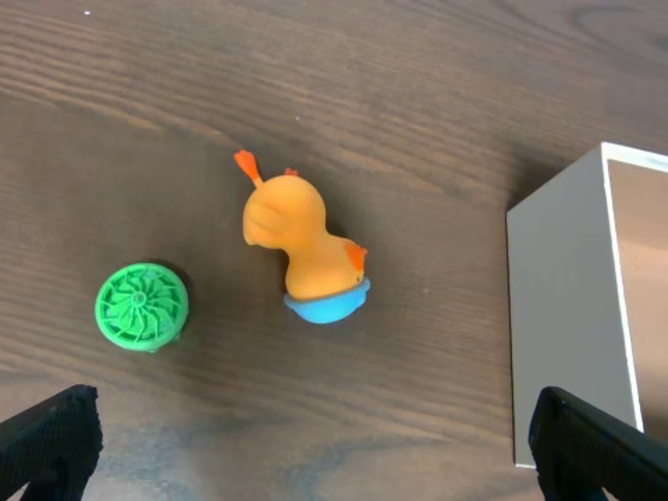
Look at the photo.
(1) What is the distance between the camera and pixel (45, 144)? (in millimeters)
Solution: about 301 millimeters
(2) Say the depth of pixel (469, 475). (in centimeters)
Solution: about 29.2 centimeters
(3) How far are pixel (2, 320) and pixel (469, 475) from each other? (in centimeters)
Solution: about 30.4 centimeters
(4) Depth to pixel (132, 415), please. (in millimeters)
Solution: about 257 millimeters
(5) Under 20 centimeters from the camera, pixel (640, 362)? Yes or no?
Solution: no
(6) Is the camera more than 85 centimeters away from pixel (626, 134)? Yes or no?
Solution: no
